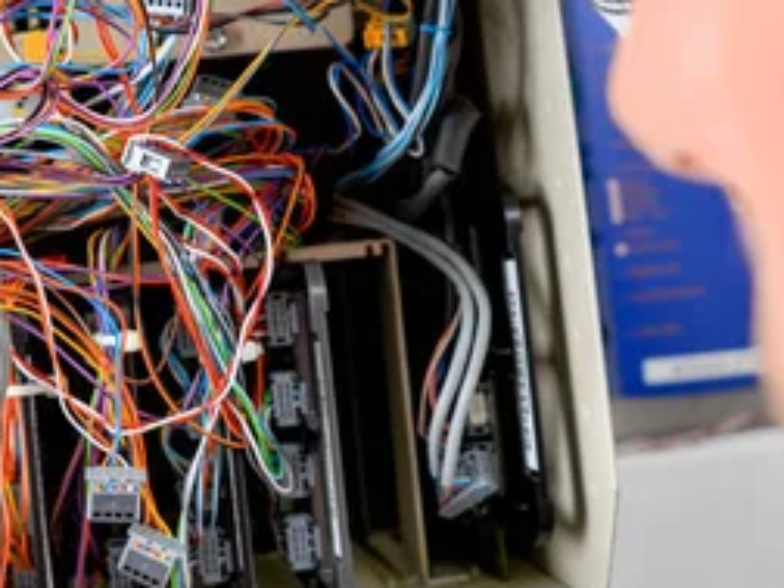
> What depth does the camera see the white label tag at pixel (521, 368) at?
461 mm
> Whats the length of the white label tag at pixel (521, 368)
63 mm
